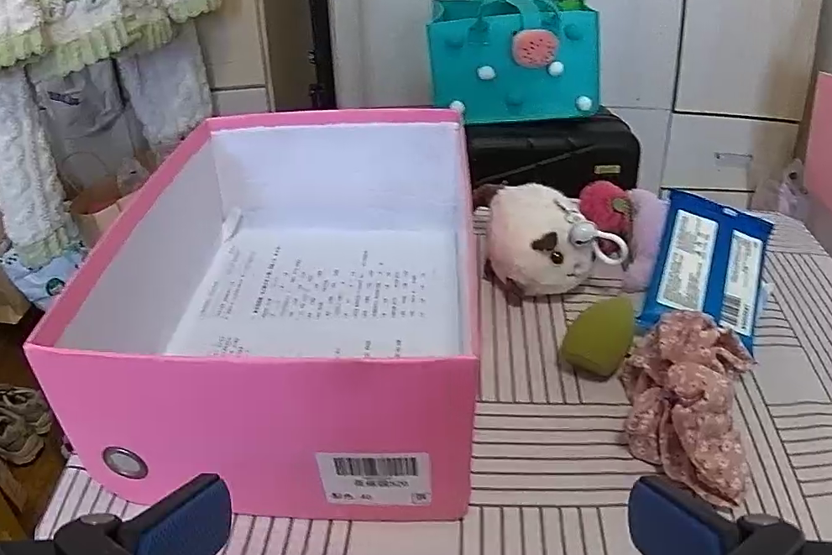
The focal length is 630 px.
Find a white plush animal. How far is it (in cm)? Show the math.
Position in the image: (540, 239)
Endpoints: (548, 187), (562, 293)
Size in the image = sqrt((562 - 548)^2 + (293 - 187)^2) = 107 px
Physical size ≈ 7.2 cm
Distance from the camera = focal length * physical size / size in the image = 630 * 7.2 / 107 = 42.4 cm
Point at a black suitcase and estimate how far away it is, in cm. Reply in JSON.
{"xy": [578, 152], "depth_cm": 99.4}
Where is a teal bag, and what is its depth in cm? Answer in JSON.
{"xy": [516, 54], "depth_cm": 91.3}
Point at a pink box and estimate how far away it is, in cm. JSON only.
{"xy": [269, 322], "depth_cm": 40.7}
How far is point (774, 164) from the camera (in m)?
1.224
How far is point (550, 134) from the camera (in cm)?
100.0
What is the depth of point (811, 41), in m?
1.033
